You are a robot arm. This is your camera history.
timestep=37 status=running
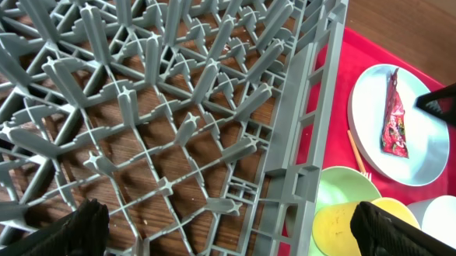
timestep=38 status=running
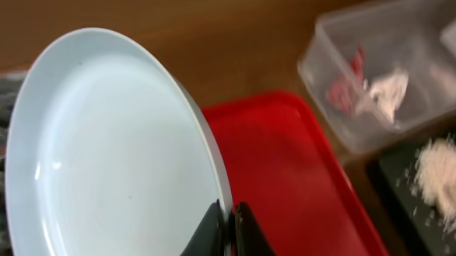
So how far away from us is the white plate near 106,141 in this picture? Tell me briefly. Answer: 17 cm, roughly.
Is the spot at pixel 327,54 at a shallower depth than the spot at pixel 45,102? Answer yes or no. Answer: no
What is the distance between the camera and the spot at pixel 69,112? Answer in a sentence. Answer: I'd estimate 18 cm.
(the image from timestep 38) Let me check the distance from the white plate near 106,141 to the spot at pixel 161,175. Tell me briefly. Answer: Straight line: 5 cm.
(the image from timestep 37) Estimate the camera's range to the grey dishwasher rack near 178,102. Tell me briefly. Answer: Somewhere near 26 cm.
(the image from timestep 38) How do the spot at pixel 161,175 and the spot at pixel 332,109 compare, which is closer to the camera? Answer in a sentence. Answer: The spot at pixel 161,175 is nearer.
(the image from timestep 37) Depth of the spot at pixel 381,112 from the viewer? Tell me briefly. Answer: 37 cm or so.
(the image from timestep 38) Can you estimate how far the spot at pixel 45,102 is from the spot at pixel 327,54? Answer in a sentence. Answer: The distance is about 32 cm.
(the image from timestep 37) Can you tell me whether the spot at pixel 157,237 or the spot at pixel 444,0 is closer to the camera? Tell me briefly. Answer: Should be the spot at pixel 157,237.
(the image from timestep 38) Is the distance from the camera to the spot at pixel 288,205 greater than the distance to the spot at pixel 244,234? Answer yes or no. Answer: yes
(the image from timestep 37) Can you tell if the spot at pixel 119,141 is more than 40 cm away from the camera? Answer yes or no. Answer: no
